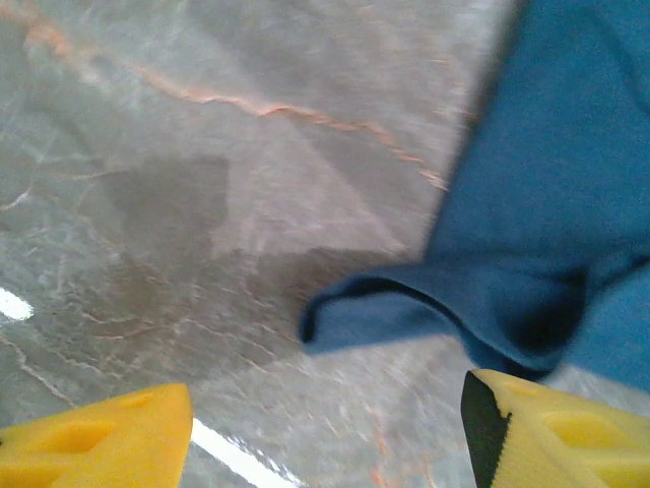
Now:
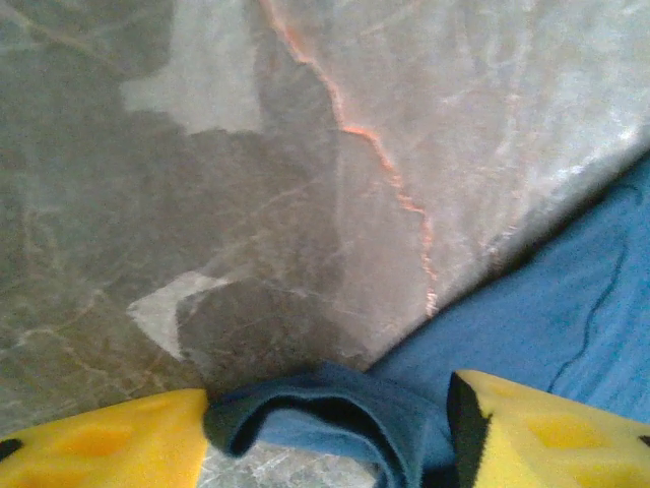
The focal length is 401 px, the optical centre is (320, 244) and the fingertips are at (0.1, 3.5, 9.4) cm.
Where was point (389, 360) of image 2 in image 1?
[436, 238]
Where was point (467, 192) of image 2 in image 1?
[391, 88]
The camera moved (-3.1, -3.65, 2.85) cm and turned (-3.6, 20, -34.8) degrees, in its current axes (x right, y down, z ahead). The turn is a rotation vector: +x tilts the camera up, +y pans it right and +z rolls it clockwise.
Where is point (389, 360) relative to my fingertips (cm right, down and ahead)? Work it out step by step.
In image 1: (436, 238)
Lens distortion: small
With the camera's turn undone = (436, 238) rotated by (3.6, -20, 34.8) degrees = (292, 239)
Shift in y = 239 - 360 = -121 px
Pixels from centre = 239 - 244 = -5 px
Depth = (focal length * move down - pixels from centre * move ahead) / shift = (401 * (-3.65) - (-5) * 2.85) / (-121) = (-1463.65 - (-14.25)) / (-121) = -1449.4 / (-121) = 12.0 cm
Right of the camera = (x - centre x) * depth / focal length = (389 - 320) * 12.0 / 401 = 2.1 cm
Down from the camera = (y - centre y) * depth / focal length = (360 - 244) * 12.0 / 401 = 3.5 cm
From the fingertips = (right, down, depth) - fingertips = (2.1, 3.5, 12.0) - (0.1, 3.5, 9.4) = (2.0, 0.0, 2.6) cm
Between the fingers? no
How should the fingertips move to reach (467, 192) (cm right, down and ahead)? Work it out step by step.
In image 1: (391, 88)
Lens distortion: small
With the camera's turn undone = (391, 88) rotated by (3.6, -20, 34.8) degrees = (341, 93)
Shift in x = 341 - 467 = -126 px
Pixels from centre = 341 - 320 = 21 px
Depth = (focal length * move right - pixels from centre * move ahead) / shift = (401 * (-3.1) - 21 * 2.85) / (-126) = (-1243.1 - 59.85) / (-126) = -1302.95 / (-126) = 10.3 cm
Right of the camera = (x - centre x) * depth / focal length = (467 - 320) * 10.3 / 401 = 3.8 cm
Down from the camera = (y - centre y) * depth / focal length = (192 - 244) * 10.3 / 401 = -1.3 cm
From the fingertips = (right, down, depth) - fingertips = (3.8, -1.3, 10.3) - (0.1, 3.5, 9.4) = (3.7, -4.8, 0.9) cm
Between the fingers? no
